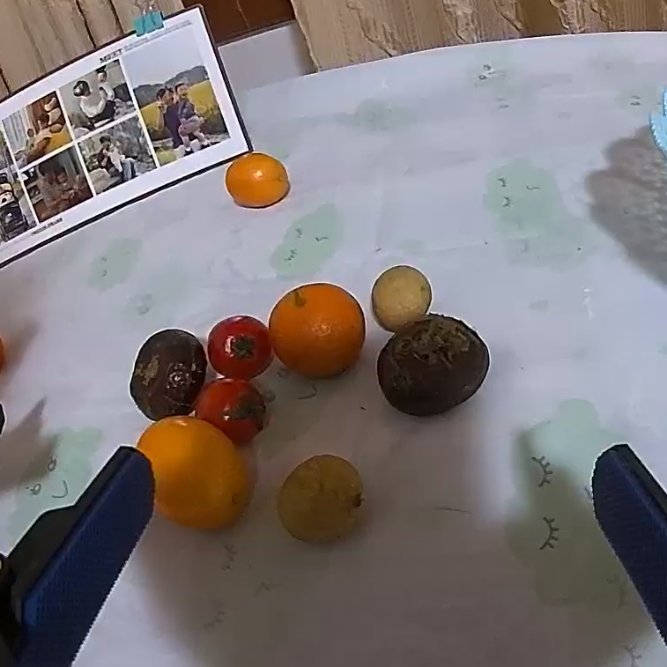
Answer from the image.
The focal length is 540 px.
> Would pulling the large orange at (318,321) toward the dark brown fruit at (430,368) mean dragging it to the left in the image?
No.
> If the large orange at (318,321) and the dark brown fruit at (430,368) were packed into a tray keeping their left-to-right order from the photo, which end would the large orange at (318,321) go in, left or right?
Left.
